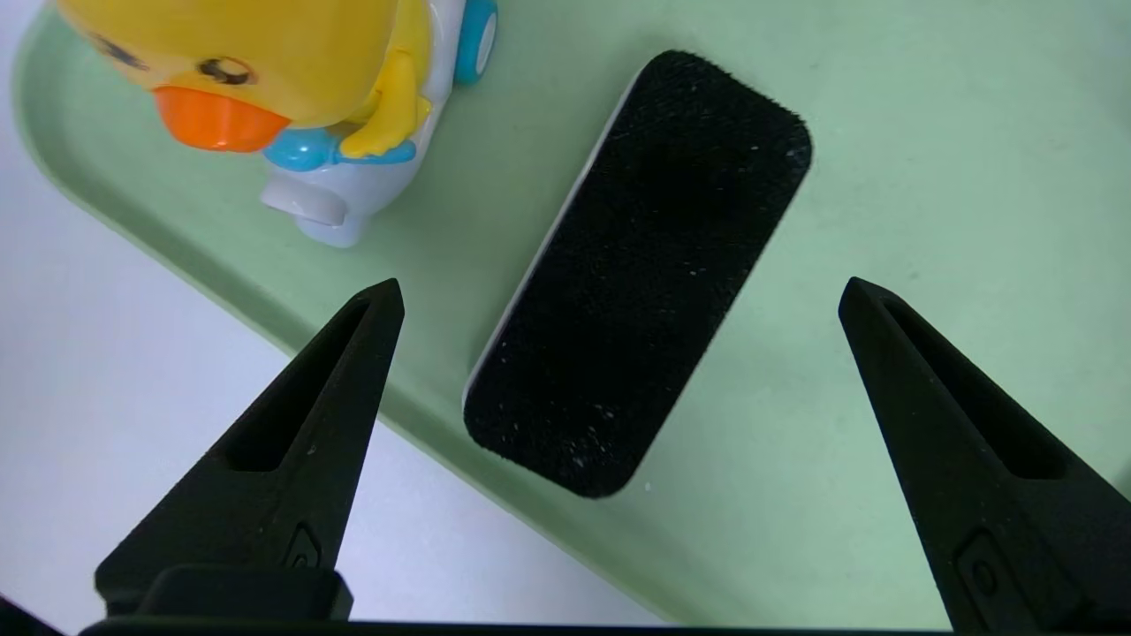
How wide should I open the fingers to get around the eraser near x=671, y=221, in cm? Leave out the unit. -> 5.4
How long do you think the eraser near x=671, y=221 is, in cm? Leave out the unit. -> 12.1
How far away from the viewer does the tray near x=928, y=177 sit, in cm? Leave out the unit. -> 18.8
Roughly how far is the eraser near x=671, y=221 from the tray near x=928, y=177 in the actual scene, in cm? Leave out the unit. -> 9.8
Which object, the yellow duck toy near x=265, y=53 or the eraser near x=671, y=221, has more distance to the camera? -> eraser
